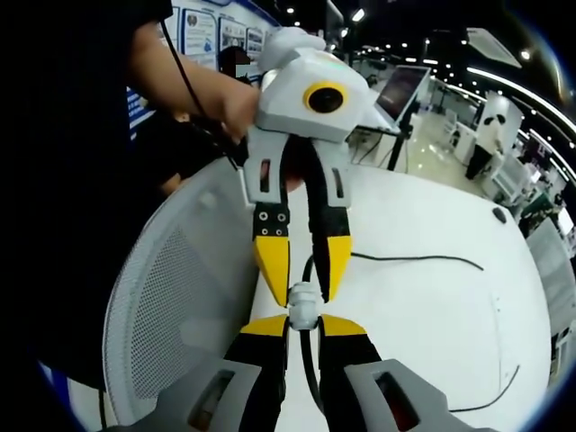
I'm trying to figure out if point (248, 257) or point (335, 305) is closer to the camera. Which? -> point (335, 305)
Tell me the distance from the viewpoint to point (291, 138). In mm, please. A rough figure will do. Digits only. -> 143
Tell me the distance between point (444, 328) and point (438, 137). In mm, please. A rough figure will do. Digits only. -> 5155
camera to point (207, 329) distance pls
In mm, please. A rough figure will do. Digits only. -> 233
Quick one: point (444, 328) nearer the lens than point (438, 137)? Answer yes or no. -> yes
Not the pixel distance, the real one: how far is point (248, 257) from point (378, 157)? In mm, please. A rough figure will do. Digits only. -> 2040
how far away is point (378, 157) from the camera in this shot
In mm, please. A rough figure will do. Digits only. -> 1910
